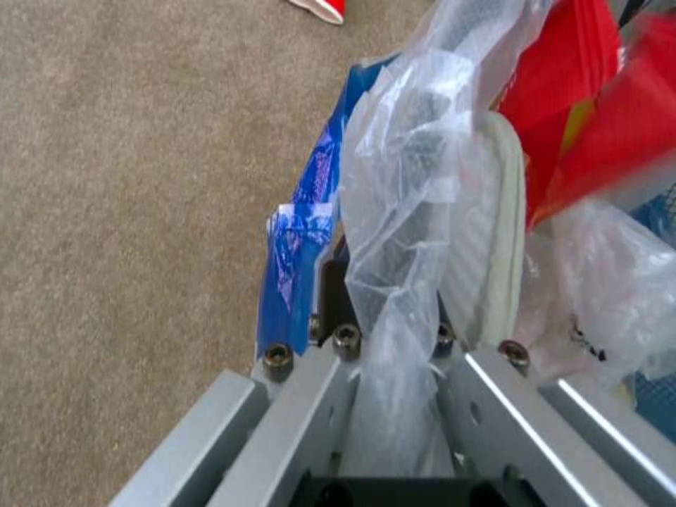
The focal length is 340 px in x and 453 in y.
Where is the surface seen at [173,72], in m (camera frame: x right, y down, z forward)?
(-0.212, -0.178, 0.447)

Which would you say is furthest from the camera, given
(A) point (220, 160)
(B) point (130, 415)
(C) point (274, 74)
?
(C) point (274, 74)

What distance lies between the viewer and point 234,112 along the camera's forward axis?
1.461ft

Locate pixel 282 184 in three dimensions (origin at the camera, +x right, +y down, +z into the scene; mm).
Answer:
(-66, -65, 424)

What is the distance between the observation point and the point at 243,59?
474mm

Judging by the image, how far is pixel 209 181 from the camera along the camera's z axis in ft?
1.343

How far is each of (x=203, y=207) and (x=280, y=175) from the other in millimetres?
95

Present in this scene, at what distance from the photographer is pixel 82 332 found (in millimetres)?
335

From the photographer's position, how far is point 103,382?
0.325 meters

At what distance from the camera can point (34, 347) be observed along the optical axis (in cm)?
32.3

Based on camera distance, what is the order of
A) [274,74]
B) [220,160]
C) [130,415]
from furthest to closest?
[274,74] > [220,160] > [130,415]

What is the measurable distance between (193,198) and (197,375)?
15.2 centimetres

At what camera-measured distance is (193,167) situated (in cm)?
41.1

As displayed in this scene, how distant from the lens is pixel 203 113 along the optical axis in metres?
0.436

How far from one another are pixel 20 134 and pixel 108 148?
0.092 meters

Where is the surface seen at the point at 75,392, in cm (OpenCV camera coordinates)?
(-24.3, 9.6, 31.8)

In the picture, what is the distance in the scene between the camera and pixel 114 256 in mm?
363

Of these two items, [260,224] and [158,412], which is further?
[260,224]

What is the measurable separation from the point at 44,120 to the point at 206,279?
241 mm

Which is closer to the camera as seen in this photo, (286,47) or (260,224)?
(260,224)

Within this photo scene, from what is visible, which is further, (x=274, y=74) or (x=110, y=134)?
(x=274, y=74)

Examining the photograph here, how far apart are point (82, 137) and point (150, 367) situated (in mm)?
225

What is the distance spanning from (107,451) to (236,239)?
0.633 ft
